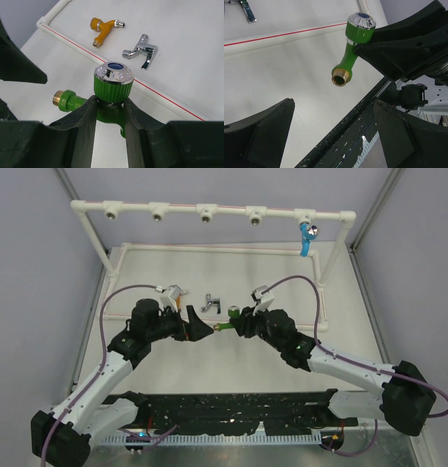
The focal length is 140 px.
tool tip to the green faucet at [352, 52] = 3in
